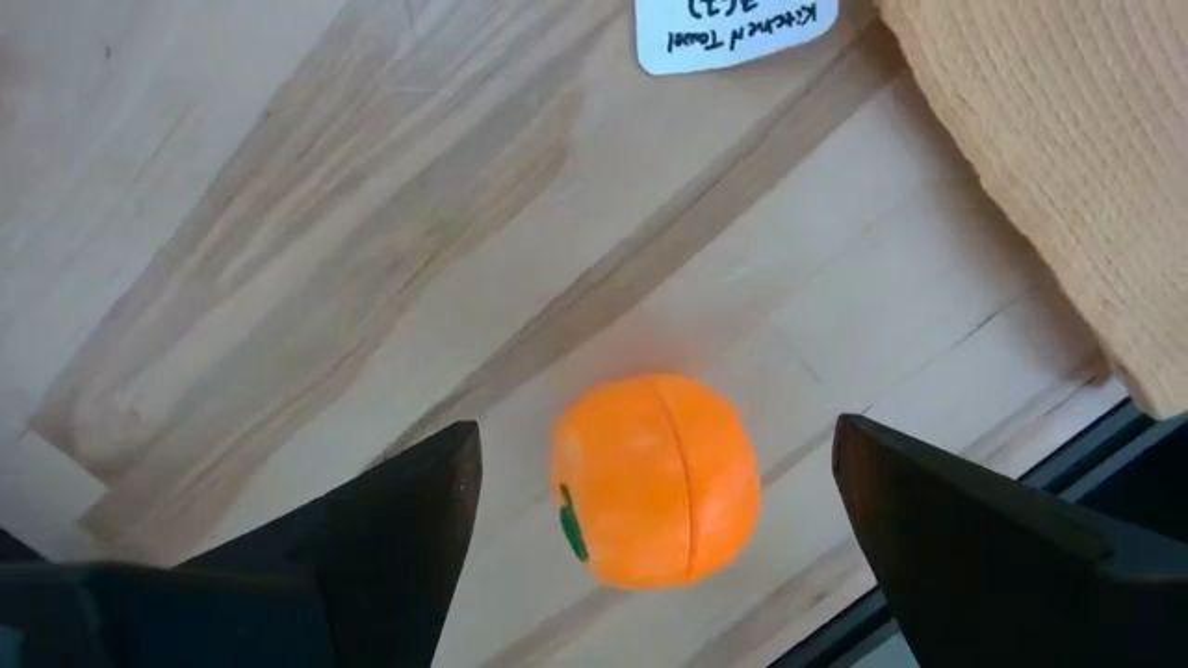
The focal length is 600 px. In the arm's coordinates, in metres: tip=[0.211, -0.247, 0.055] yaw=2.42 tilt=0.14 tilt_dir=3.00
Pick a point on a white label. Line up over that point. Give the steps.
White label: pixel (736, 30)
Where the gripper would land: (621, 372)
Offset right in the picture: about 0.031 m
Offset up in the picture: about 0.082 m
Picture right, in the arm's axes = (cos(yaw), sin(yaw)) = (cos(2.42), sin(2.42)) = (-0.751, 0.661)
Picture up, in the arm's axes = (-sin(yaw), cos(yaw)) = (-0.661, -0.751)
Move = offset right * picture right + offset up * picture up = 0.031 * (-0.751, 0.661) + 0.082 * (-0.661, -0.751) = (-0.077, -0.041) m
Target = tip + move = (0.211, -0.247) + (-0.077, -0.041) = (0.134, -0.288) m
Distance to move = sqrt((-0.077)^2 + (-0.041)^2) = 0.087 m
Lined up before the move (within 0.02 m)? 0.087 >= 0.02, so no
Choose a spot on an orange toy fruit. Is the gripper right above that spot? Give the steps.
Orange toy fruit: pixel (654, 481)
Where the gripper would land: (621, 372)
Offset right in the picture: about 0.004 m
Offset up in the picture: about -0.018 m
Picture right, in the arm's axes = (cos(yaw), sin(yaw)) = (cos(2.42), sin(2.42)) = (-0.751, 0.661)
Picture up, in the arm's axes = (-sin(yaw), cos(yaw)) = (-0.661, -0.751)
Move = offset right * picture right + offset up * picture up = 0.004 * (-0.751, 0.661) + (-0.018) * (-0.661, -0.751) = (0.009, 0.016) m
Target = tip + move = (0.211, -0.247) + (0.009, 0.016) = (0.220, -0.231) m
Distance to move = sqrt(0.009^2 + 0.016^2) = 0.018 m
Lined up (within 0.02 m)? 0.018 < 0.02, so yes
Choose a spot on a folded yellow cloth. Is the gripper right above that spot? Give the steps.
Folded yellow cloth: pixel (1047, 177)
Where the gripper would land: (621, 372)
Offset right in the picture: about 0.109 m
Offset up in the picture: about 0.047 m
Picture right, in the arm's axes = (cos(yaw), sin(yaw)) = (cos(2.42), sin(2.42)) = (-0.751, 0.661)
Picture up, in the arm's axes = (-sin(yaw), cos(yaw)) = (-0.661, -0.751)
Move = offset right * picture right + offset up * picture up = 0.109 * (-0.751, 0.661) + 0.047 * (-0.661, -0.751) = (-0.113, 0.037) m
Target = tip + move = (0.211, -0.247) + (-0.113, 0.037) = (0.098, -0.210) m
Distance to move = sqrt((-0.113)^2 + 0.037^2) = 0.119 m
Lined up (within 0.02 m)? 0.119 >= 0.02, so no
